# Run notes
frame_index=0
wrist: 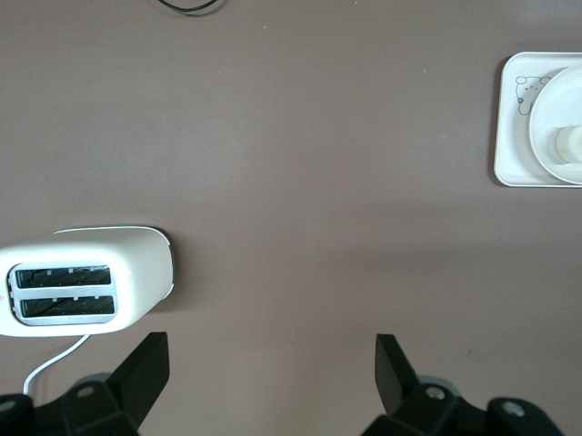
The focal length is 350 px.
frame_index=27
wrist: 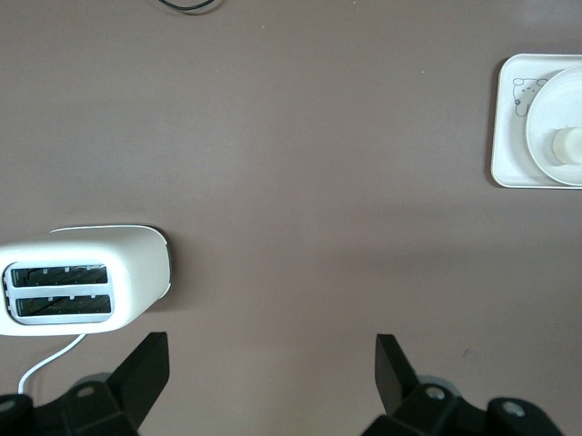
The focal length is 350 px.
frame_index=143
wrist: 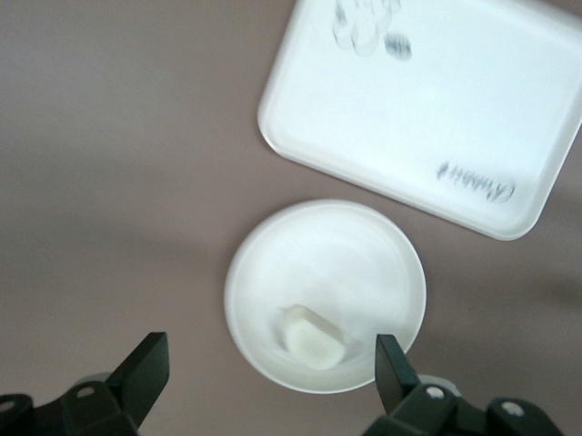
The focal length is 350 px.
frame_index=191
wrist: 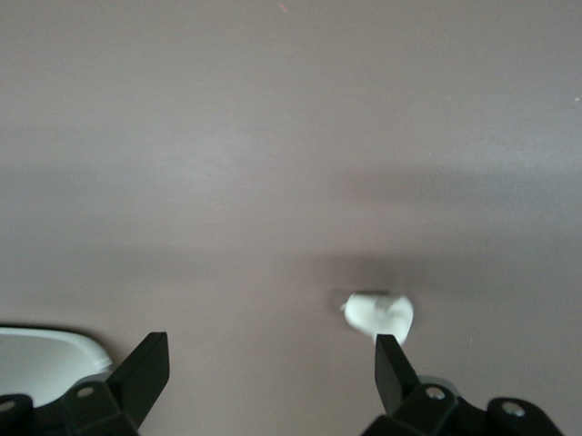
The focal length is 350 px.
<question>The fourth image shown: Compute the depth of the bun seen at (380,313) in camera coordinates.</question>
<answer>About 33.1 cm.</answer>
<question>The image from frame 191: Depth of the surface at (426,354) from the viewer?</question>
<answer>It's about 35.0 cm away.</answer>
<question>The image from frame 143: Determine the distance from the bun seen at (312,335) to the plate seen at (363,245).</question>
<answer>approx 10.3 cm</answer>
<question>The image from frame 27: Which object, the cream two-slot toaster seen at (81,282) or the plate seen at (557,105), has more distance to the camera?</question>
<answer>The plate is the farther one.</answer>
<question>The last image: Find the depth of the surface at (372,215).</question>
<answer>33.4 cm from the camera.</answer>
